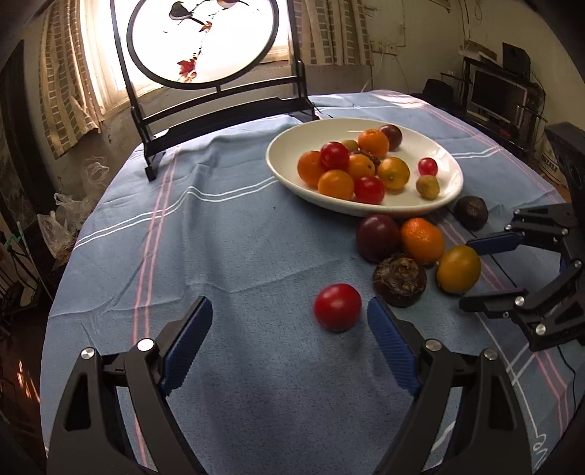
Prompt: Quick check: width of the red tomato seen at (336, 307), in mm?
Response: Approx. 32 millimetres.

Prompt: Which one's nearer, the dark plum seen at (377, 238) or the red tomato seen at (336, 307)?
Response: The red tomato.

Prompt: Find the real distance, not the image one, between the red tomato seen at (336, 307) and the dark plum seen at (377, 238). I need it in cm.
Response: Approx. 6.5 centimetres.

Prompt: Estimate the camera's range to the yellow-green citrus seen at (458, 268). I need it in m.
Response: Approx. 0.127 metres.

